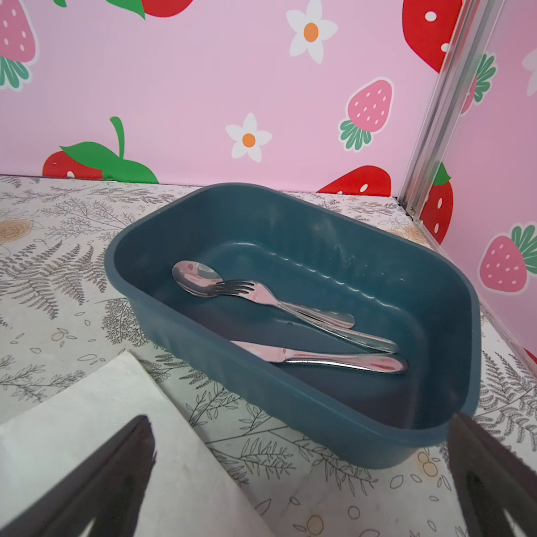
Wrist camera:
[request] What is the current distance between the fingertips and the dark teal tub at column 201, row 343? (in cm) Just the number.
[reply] 8.6
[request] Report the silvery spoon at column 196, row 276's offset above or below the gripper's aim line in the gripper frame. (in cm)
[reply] 3.9 down
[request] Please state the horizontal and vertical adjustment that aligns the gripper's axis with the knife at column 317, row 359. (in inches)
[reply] 0.6 to the right, 3.1 down
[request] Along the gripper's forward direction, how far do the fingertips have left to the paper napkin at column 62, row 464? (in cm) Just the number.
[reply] 3.9
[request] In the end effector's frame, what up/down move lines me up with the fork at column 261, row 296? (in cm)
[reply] 5.7 down
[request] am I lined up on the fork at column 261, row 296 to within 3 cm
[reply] Nope.
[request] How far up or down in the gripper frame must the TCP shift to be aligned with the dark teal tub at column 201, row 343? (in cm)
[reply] 2.2 down
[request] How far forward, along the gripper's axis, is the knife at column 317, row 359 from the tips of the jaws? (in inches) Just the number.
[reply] 4.4
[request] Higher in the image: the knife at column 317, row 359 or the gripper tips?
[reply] The knife at column 317, row 359.
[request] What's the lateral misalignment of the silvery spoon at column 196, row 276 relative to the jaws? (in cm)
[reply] 8.7 to the left
